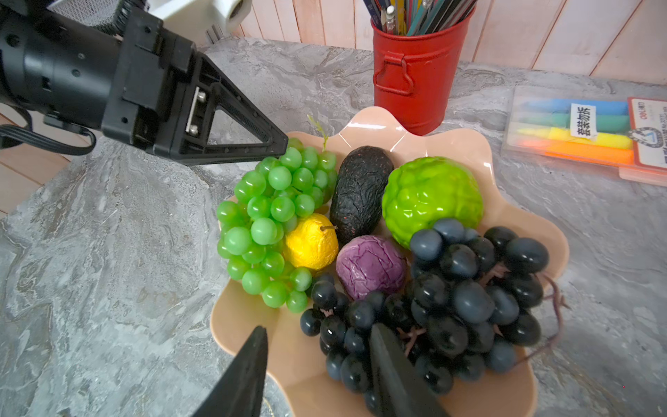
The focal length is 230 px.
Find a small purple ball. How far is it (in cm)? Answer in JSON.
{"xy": [372, 267], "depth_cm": 17.0}
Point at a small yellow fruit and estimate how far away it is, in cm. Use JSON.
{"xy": [310, 242], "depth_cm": 19.0}
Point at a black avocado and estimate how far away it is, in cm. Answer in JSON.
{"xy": [360, 191], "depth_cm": 20.4}
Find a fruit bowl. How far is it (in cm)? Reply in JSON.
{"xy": [248, 317], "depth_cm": 17.9}
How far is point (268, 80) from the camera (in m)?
0.451
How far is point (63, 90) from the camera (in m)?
0.129
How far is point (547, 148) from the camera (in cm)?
23.7
